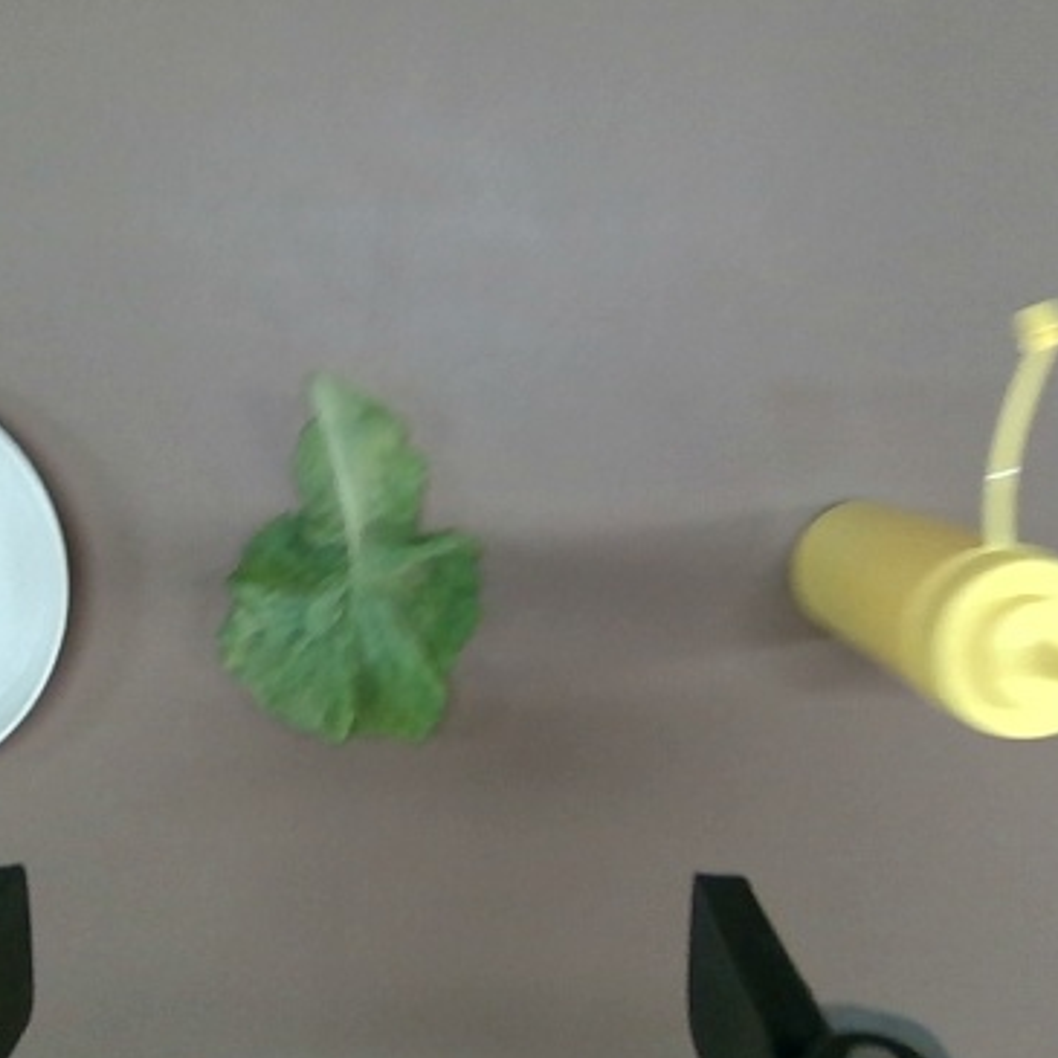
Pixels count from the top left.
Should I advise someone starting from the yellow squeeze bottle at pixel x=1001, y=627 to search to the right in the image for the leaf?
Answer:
no
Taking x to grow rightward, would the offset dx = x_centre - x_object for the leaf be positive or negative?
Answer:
positive
